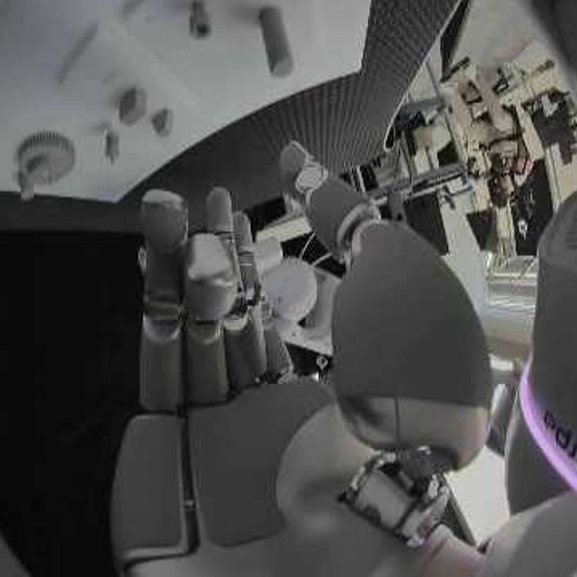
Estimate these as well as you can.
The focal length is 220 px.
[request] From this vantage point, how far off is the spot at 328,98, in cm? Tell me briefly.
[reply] From the viewpoint of this photo, the spot at 328,98 is 23.1 cm away.
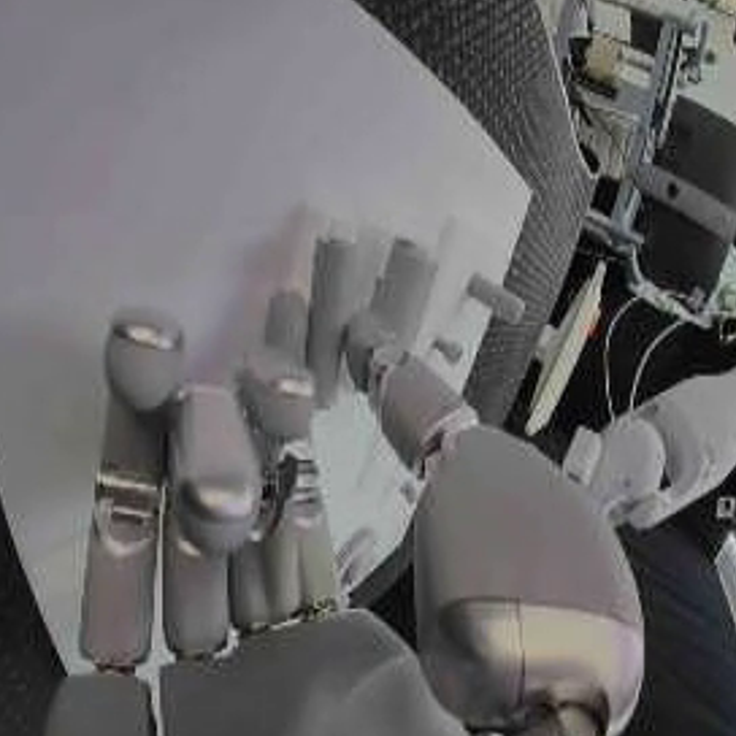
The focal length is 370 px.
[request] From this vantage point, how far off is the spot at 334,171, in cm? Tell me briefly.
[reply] From the viewpoint of this photo, the spot at 334,171 is 13.6 cm away.
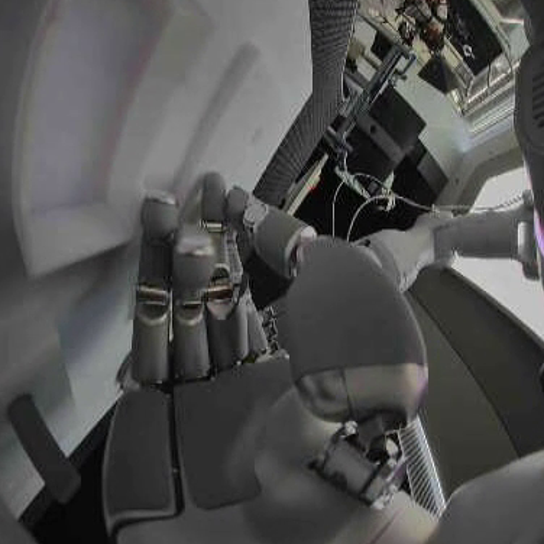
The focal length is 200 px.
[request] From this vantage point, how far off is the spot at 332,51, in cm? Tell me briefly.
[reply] From the viewpoint of this photo, the spot at 332,51 is 16.1 cm away.
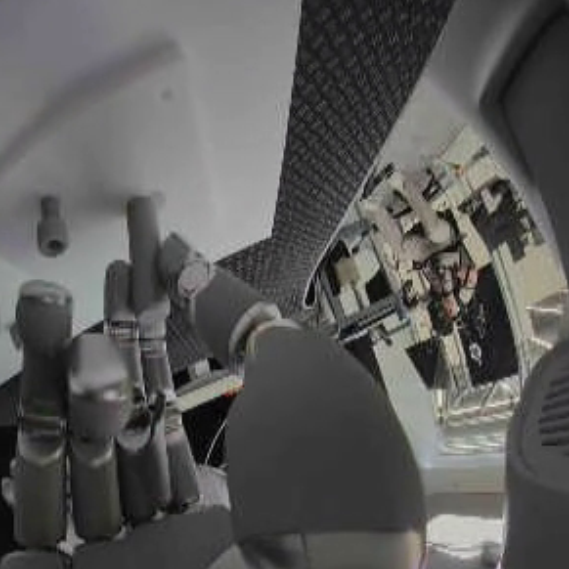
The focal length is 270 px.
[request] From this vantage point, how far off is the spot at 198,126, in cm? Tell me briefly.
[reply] From the viewpoint of this photo, the spot at 198,126 is 11.3 cm away.
